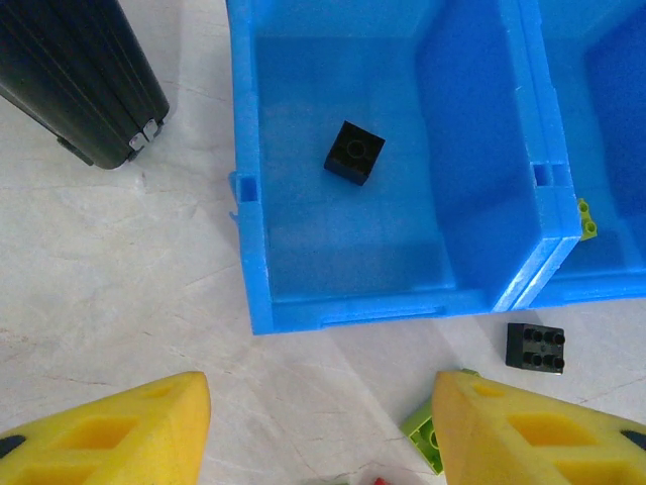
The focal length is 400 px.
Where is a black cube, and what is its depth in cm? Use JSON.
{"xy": [355, 151], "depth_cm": 28.2}
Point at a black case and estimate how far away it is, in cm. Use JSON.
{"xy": [75, 68], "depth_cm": 18.1}
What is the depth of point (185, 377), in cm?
8.5
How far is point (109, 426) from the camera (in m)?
0.070
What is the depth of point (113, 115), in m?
0.222
